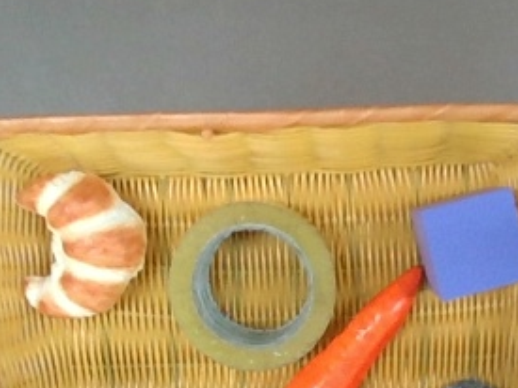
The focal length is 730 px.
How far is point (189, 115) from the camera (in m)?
0.459
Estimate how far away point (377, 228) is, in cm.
52.9
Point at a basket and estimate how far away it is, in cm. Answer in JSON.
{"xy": [353, 172], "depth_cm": 52.2}
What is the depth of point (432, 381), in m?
0.541
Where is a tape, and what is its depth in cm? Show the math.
Location: (245, 347)
Opposite edges: (251, 202), (251, 370)
Span in the image = 370 - 202 = 168 px
Real span ≈ 11.2 cm
Depth = focal length × real span / span in the image = 730 × 11.2 / 168 = 48.7 cm
